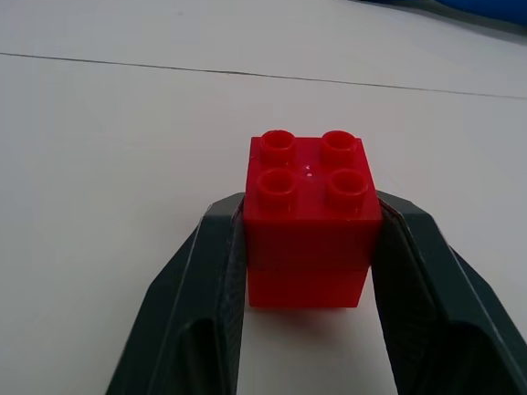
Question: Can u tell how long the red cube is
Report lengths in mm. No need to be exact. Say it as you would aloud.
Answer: Forty-six millimetres.

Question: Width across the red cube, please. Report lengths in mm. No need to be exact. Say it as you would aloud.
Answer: Twenty-nine millimetres.

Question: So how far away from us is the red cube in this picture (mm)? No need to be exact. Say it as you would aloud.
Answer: Seventy-six millimetres.

